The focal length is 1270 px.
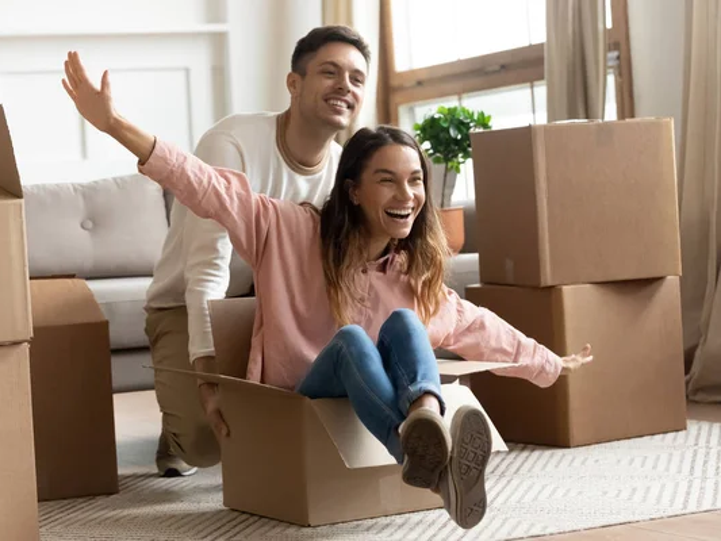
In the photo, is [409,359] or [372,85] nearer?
[409,359]

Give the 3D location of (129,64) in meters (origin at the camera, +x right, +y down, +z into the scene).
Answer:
(-1.02, -0.91, 5.60)

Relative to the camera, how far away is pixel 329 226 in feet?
7.37

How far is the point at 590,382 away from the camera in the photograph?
278 cm

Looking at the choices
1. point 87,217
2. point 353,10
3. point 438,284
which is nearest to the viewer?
point 438,284

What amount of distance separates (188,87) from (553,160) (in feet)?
10.7

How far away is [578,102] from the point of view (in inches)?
156

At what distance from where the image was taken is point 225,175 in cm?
214

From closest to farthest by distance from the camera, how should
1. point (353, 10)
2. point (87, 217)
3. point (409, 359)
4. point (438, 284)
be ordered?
point (409, 359) < point (438, 284) < point (87, 217) < point (353, 10)

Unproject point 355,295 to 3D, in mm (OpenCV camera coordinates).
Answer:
(-9, 44, 2215)

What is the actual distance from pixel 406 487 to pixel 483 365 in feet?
0.82

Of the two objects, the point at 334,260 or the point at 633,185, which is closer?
the point at 334,260

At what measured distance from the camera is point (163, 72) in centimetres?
568

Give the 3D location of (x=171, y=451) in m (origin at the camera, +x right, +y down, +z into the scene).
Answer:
(-0.40, 0.38, 2.66)

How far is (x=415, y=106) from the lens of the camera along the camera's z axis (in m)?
5.38

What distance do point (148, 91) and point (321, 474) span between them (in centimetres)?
387

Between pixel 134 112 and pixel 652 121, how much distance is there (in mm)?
3246

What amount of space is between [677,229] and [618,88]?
1.19 m

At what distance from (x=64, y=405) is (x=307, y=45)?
85cm

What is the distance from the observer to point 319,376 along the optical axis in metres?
2.02

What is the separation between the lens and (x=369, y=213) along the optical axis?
2256mm

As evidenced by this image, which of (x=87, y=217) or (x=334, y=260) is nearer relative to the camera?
(x=334, y=260)

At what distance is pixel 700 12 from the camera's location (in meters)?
3.49
